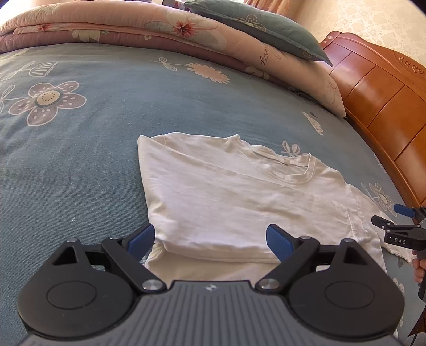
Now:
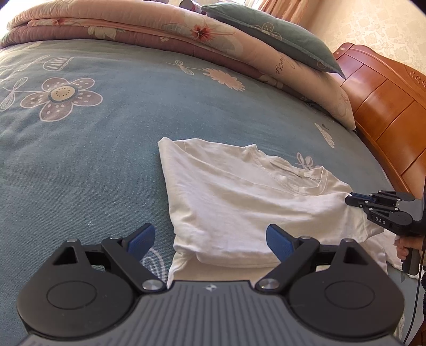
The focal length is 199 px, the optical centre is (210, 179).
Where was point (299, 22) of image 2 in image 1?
[285, 13]
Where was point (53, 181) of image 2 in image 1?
[40, 182]
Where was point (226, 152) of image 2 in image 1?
[208, 143]
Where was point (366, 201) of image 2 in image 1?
moved
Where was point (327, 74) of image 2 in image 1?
[314, 62]
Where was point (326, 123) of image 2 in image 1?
[315, 111]
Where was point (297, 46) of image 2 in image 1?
[281, 37]
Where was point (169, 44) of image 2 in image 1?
[153, 42]
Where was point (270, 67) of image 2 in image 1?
[255, 58]
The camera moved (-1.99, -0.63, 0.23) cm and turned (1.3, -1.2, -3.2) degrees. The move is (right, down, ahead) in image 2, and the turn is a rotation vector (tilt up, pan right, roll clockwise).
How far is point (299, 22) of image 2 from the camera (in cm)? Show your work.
Same point in image 1: (285, 13)
Lens distortion: too large to triangulate
Depth ≈ 153.4 cm
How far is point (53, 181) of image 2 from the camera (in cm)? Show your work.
Same point in image 1: (40, 182)
Lens distortion: too large to triangulate
Depth ≈ 17.0 cm
